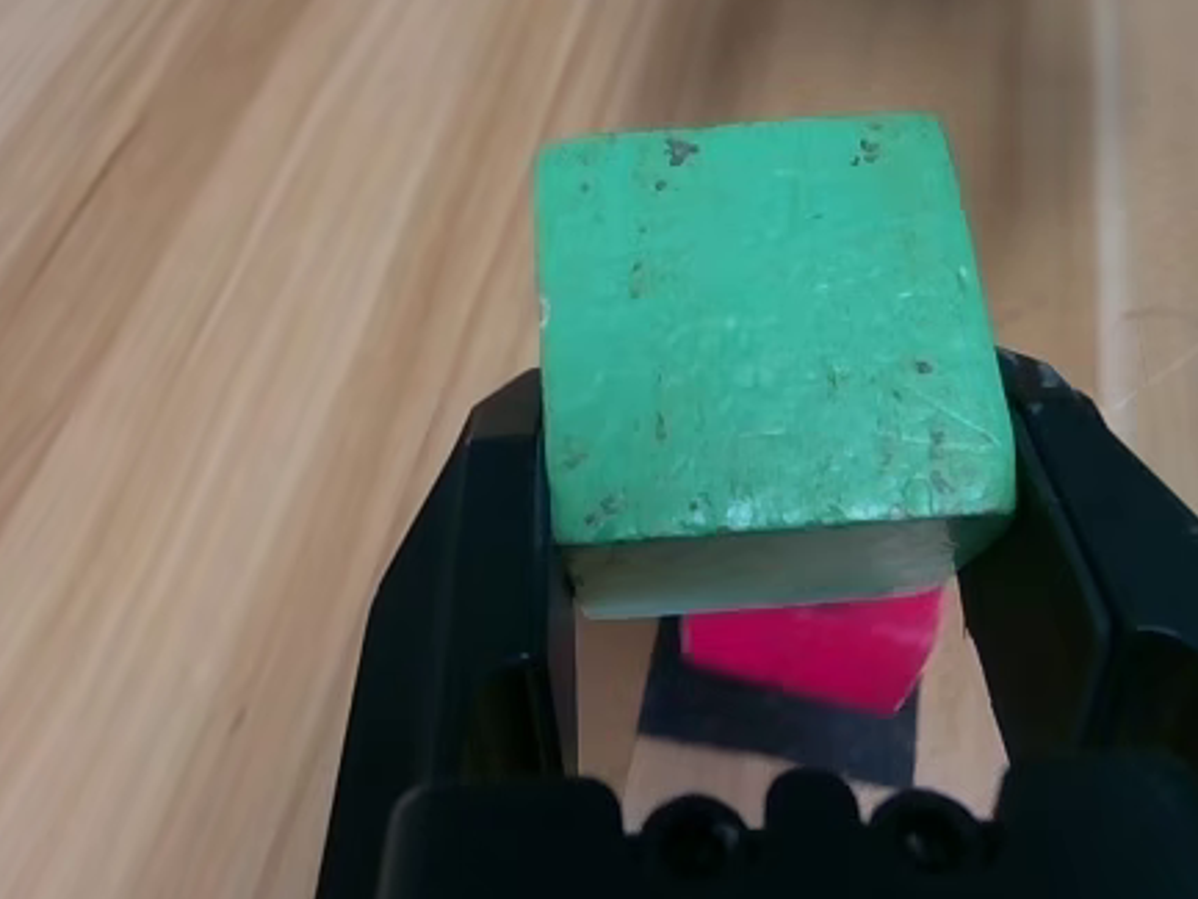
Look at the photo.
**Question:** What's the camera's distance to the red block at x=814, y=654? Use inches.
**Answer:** The camera is 7.1 inches from the red block at x=814, y=654.

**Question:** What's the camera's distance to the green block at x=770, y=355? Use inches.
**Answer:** The camera is 3.7 inches from the green block at x=770, y=355.

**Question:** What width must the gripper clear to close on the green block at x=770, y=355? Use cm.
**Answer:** It measures about 3.9 centimetres.

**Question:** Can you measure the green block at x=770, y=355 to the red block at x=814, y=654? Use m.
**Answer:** Close to 0.102 metres.

